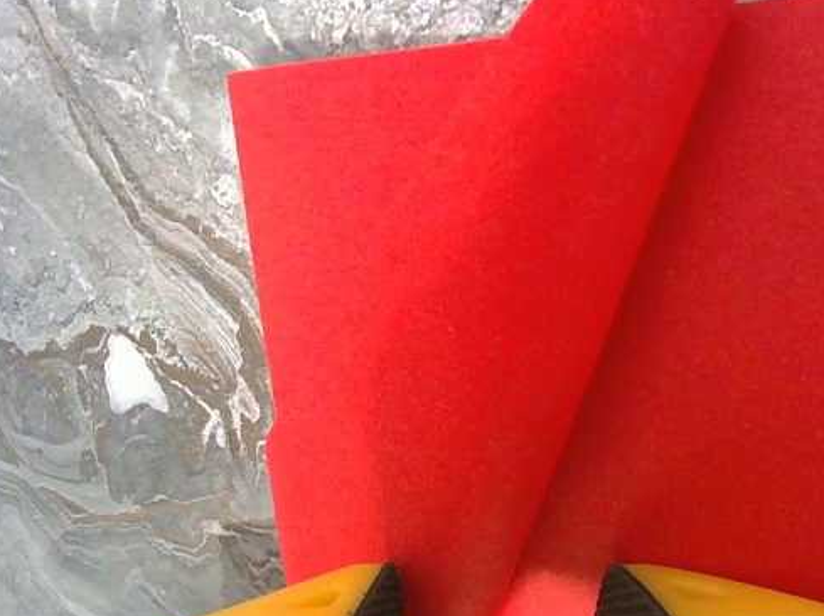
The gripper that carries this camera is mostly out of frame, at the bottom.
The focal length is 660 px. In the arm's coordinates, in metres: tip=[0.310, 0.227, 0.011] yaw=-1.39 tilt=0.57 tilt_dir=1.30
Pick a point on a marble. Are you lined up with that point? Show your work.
Marble: at (118, 408)
Where the gripper would land: (522, 579)
Gap right in the image ≈ -0.103 m
Gap up in the image ≈ 0.012 m
Image right, in the arm's axes = (cos(yaw), sin(yaw)) = (cos(-1.39), sin(-1.39)) = (0.180, -0.984)
Image up, in the arm's axes = (-sin(yaw), cos(yaw)) = (0.984, 0.180)
Move = gap right · image right + gap up · image up = -0.103 · (0.180, -0.984) + 0.012 · (0.984, 0.180) = (-0.007, 0.104) m
New position = tip + move = (0.310, 0.227) + (-0.007, 0.104) = (0.303, 0.331) m
Length of the move = √((-0.007)² + 0.104²) = 0.104 m
Lined up (within 0.02 m)? 0.104 ≥ 0.02, so no
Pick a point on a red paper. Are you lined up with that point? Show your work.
Red paper: at (452, 201)
Where the gripper would land: (522, 579)
Gap right in the image ≈ -0.008 m
Gap up in the image ≈ 0.054 m
Image right, in the arm's axes = (cos(yaw), sin(yaw)) = (cos(-1.39), sin(-1.39)) = (0.180, -0.984)
Image up, in the arm's axes = (-sin(yaw), cos(yaw)) = (0.984, 0.180)
Move = gap right · image right + gap up · image up = -0.008 · (0.180, -0.984) + 0.054 · (0.984, 0.180) = (0.052, 0.018) m
New position = tip + move = (0.310, 0.227) + (0.052, 0.018) = (0.362, 0.245) m
Length of the move = √(0.052² + 0.018²) = 0.055 m
Lined up (within 0.02 m)? 0.055 ≥ 0.02, so no
